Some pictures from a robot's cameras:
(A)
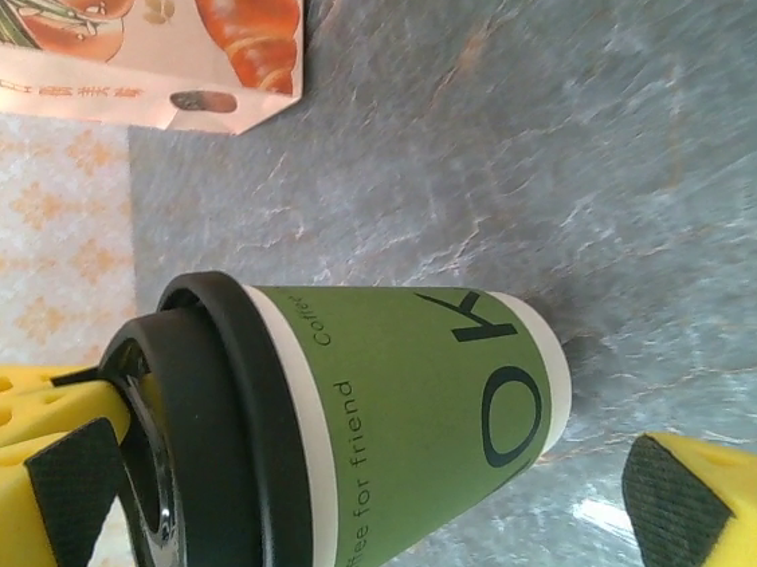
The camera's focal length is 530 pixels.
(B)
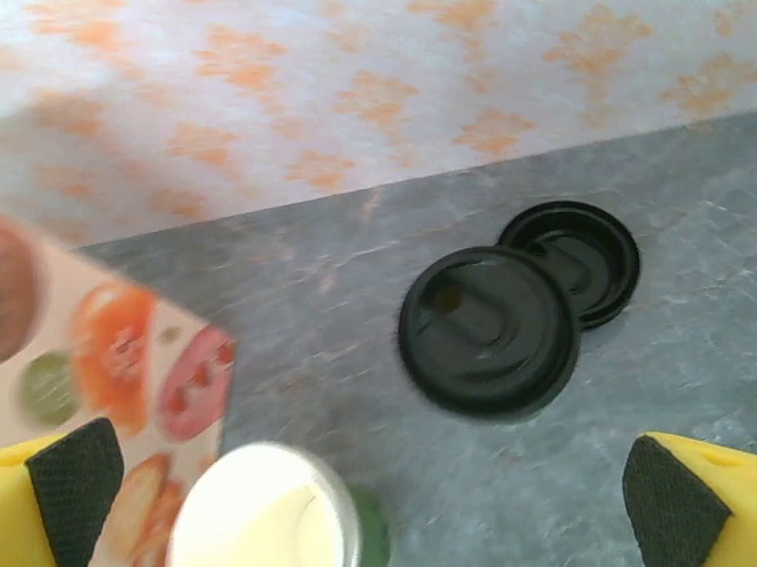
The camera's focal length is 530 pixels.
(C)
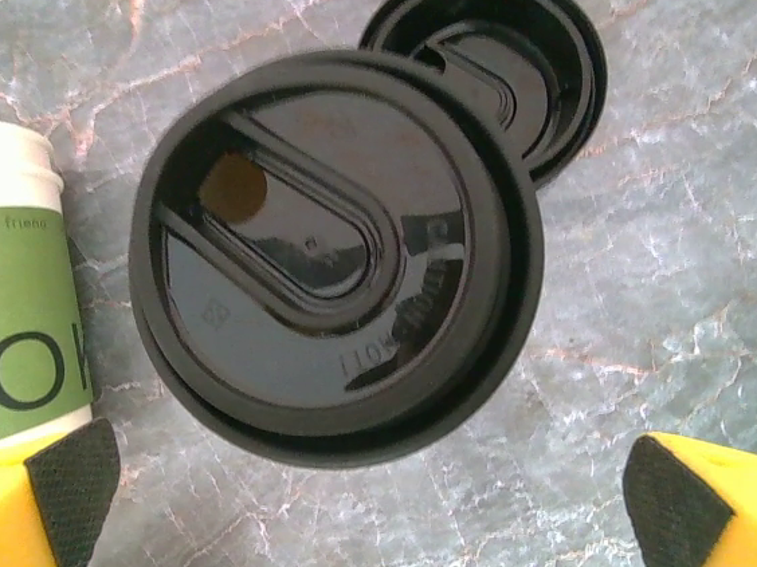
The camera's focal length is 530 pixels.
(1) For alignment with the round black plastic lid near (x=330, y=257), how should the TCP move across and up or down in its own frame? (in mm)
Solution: Left 6 mm, then up 29 mm
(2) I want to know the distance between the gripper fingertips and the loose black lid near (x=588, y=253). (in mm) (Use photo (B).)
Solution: 300 mm
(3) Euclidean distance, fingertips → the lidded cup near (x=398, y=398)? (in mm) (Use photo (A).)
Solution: 26 mm
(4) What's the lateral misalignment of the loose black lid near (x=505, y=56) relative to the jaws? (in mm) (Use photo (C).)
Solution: Right 55 mm
